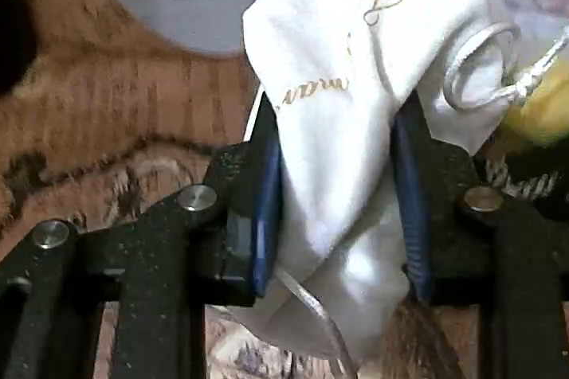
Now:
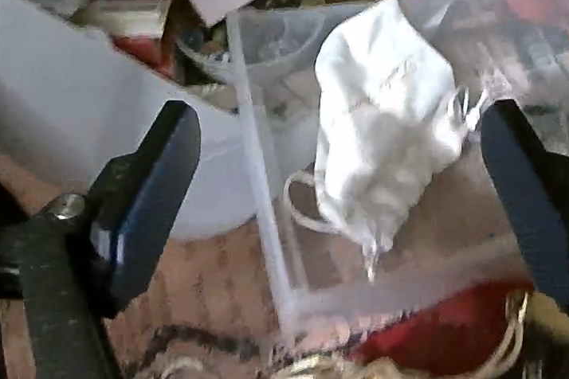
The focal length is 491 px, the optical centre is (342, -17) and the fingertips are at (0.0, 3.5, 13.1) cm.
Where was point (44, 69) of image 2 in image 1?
out of view
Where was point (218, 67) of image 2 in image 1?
out of view
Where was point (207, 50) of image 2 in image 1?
out of view
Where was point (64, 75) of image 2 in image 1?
out of view
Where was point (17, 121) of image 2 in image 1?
out of view
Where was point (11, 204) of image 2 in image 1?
[27, 9]
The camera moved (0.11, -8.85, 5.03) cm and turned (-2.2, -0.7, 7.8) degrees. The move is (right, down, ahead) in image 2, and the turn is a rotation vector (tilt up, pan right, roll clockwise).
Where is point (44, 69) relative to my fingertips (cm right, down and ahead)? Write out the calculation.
Same point in image 1: out of view, so can't triangulate
Depth by eye ~ 21.1 cm
Right of the camera ~ -15.0 cm
Down from the camera ~ 4.3 cm
From the fingertips = (right, down, depth) - fingertips = (-15.0, 4.3, 21.1) - (0.0, 3.5, 13.1) = (-15.0, 0.8, 8.0) cm
If I closed now, would that point be between the fingertips? no
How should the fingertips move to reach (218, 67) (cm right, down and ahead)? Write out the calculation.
Same point in image 1: out of view, so can't triangulate
Depth by eye ~ 30.0 cm
Right of the camera ~ -7.8 cm
Down from the camera ~ 5.3 cm
From the fingertips = (right, down, depth) - fingertips = (-7.8, 5.3, 30.0) - (0.0, 3.5, 13.1) = (-7.8, 1.8, 16.9) cm
If I closed now, would that point be between the fingertips? no
